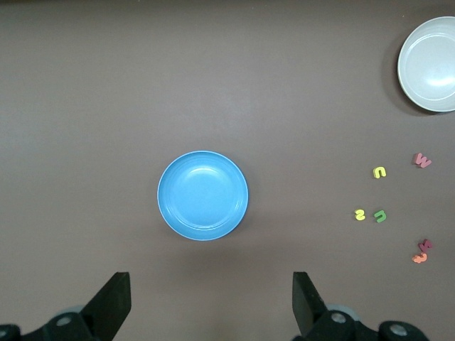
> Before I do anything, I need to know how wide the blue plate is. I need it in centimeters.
about 19.7cm
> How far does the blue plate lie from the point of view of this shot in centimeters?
about 61.7cm
